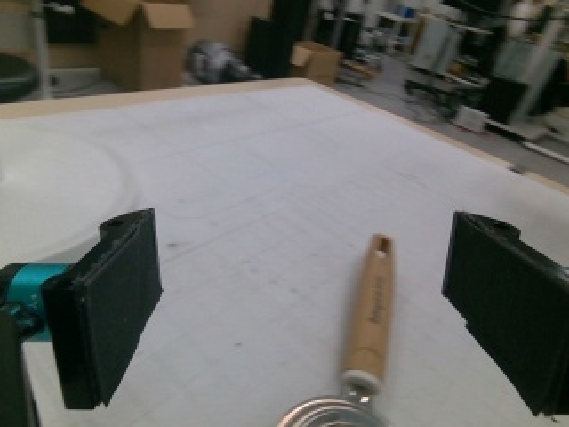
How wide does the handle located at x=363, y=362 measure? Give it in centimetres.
2 centimetres.
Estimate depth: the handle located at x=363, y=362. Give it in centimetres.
20 centimetres.
